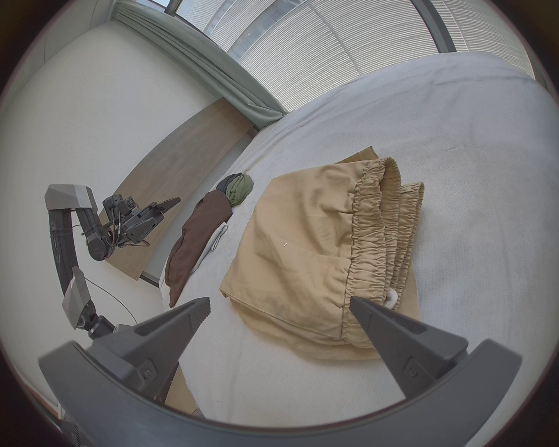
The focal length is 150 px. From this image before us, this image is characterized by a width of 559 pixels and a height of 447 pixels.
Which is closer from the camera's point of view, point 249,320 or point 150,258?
point 249,320

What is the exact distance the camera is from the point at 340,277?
111 mm

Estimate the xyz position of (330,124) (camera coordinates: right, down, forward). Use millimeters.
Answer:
(152, -294, 382)

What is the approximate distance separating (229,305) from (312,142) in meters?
0.422

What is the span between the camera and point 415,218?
0.108 meters

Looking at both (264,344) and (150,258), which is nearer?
(264,344)

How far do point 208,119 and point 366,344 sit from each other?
1.402m

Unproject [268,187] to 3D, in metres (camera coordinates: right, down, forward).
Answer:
(-0.020, -0.074, 0.297)

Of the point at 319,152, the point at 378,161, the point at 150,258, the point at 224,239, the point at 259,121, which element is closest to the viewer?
the point at 378,161

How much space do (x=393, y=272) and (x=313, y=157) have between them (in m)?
0.293

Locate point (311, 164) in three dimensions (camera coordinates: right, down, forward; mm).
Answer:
(71, -129, 310)

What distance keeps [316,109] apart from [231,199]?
0.575 m

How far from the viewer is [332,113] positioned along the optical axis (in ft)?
1.398

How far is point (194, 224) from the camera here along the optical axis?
490 mm

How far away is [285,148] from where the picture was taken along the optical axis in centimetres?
48.1

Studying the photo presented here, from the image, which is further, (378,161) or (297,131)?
(297,131)

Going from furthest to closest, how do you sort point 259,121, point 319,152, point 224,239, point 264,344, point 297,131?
point 259,121, point 297,131, point 224,239, point 319,152, point 264,344

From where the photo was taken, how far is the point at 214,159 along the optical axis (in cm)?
100.0

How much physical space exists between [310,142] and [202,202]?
0.478m

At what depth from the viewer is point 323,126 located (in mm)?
403

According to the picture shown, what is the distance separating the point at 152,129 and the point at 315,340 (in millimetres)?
1305

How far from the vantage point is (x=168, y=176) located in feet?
2.599

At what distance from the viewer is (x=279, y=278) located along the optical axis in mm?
150
